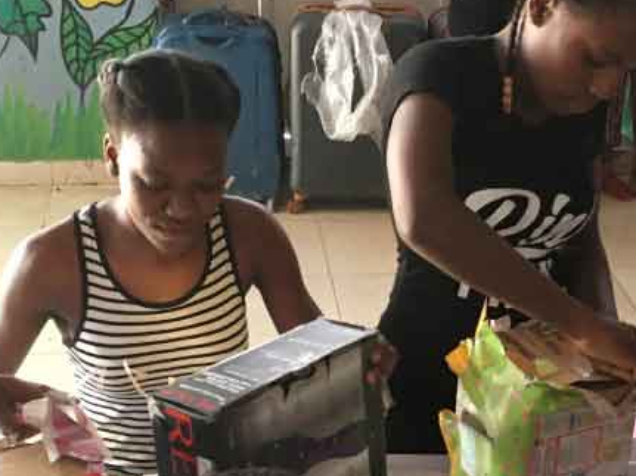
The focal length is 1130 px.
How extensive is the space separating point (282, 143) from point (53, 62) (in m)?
0.98

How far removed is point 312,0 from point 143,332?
3.61 m

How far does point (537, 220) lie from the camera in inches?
67.4

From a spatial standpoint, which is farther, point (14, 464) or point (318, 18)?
point (318, 18)

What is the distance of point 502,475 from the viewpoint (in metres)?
1.34

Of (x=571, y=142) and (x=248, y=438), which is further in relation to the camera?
(x=571, y=142)

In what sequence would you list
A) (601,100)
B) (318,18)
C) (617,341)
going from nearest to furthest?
1. (617,341)
2. (601,100)
3. (318,18)

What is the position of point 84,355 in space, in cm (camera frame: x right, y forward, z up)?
(-34, 171, -18)

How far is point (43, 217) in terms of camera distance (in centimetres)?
477

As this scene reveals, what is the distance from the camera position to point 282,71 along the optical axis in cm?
498

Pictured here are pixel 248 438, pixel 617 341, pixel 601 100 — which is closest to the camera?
pixel 248 438

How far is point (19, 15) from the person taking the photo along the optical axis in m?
4.82

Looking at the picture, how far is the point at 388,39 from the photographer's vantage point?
465 cm

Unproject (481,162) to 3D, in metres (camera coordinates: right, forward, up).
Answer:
(0.24, 1.66, 0.11)

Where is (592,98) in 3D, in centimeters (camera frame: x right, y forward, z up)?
(40, 166, 21)

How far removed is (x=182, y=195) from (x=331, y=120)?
3.13 m

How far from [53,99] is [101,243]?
11.2 feet

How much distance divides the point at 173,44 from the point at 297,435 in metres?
3.59

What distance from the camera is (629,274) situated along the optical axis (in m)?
4.31

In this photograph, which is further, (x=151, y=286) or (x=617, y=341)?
(x=151, y=286)

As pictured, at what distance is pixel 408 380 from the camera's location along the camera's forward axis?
71.5 inches

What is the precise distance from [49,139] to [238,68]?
920 mm

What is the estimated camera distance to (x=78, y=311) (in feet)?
5.54
